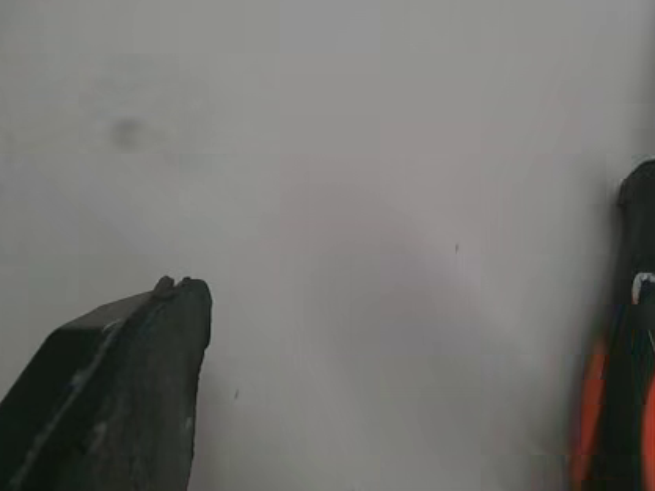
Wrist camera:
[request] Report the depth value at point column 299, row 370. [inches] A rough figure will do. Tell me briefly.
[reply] Point column 299, row 370 sits 5 in from the camera.
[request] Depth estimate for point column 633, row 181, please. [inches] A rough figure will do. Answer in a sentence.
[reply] From the lens, point column 633, row 181 is about 5 in away.
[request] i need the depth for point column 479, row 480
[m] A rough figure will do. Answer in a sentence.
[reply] Relative to the camera, point column 479, row 480 sits at a depth of 0.11 m.
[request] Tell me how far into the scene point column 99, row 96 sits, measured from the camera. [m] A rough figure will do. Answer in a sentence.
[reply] From where the picture was taken, point column 99, row 96 is about 0.14 m away.
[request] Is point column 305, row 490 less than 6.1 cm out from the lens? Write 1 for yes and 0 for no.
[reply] 0
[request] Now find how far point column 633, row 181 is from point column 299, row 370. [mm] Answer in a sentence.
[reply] A straight line from point column 299, row 370 to point column 633, row 181 would be 88 mm long.
